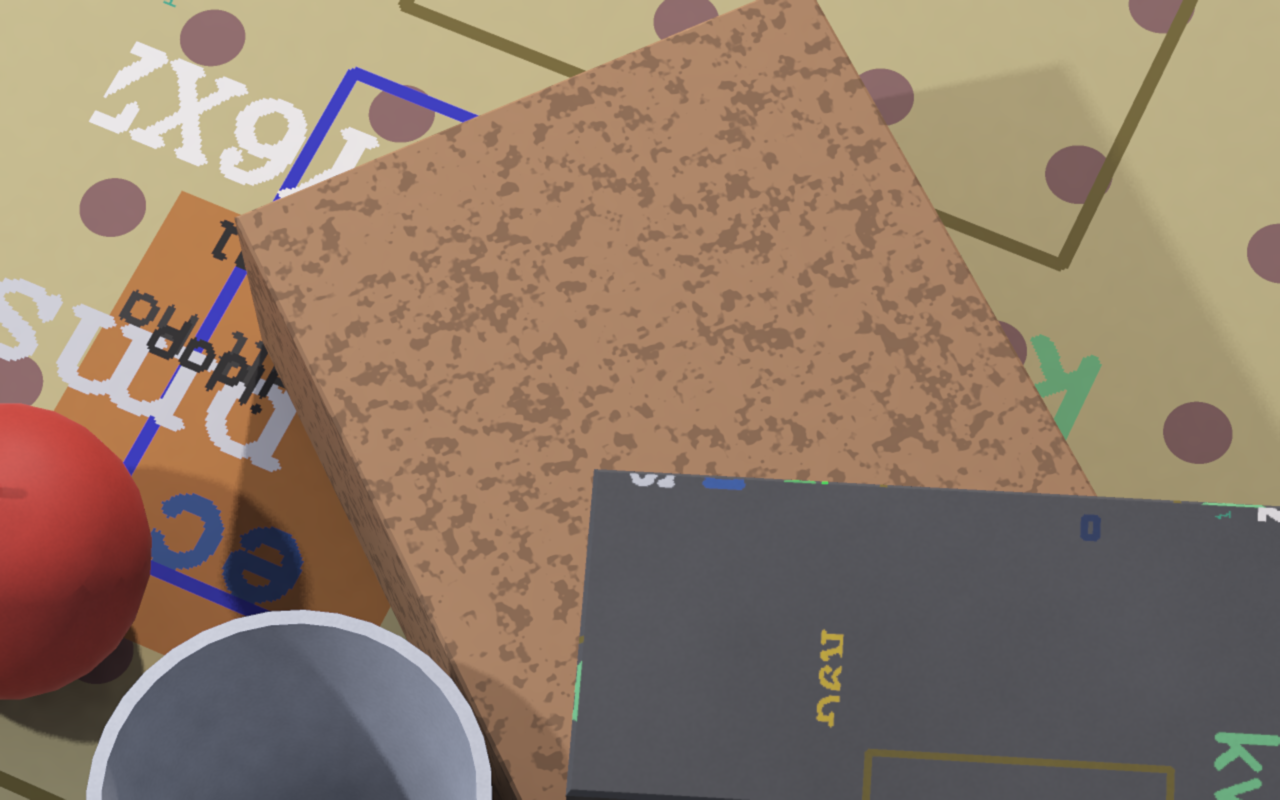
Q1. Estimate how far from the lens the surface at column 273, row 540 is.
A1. 104.3 cm

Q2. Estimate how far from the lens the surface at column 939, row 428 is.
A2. 98.3 cm

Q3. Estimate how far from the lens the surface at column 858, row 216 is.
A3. 100.6 cm

